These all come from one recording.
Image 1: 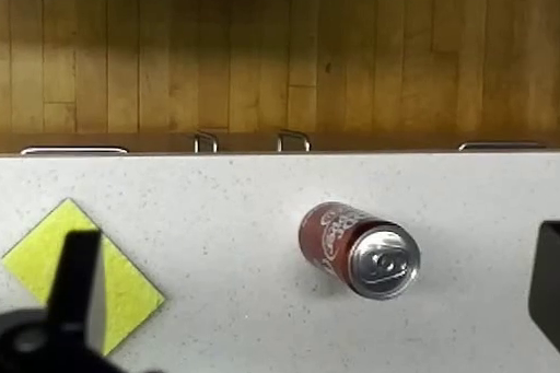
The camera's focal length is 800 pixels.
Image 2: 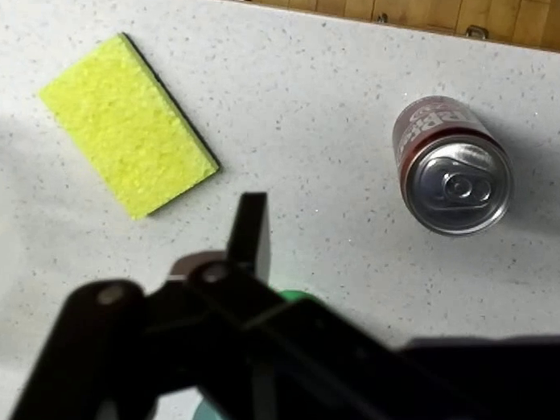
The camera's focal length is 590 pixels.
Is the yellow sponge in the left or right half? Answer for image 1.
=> Left
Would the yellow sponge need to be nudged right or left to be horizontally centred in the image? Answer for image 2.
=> Right
